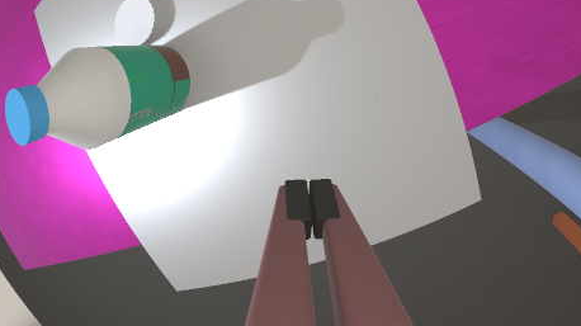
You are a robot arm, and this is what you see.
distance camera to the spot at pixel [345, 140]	9 in.
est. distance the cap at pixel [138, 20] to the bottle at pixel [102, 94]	5 in.
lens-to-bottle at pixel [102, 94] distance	5 in.
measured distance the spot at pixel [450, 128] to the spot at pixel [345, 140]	4 in.
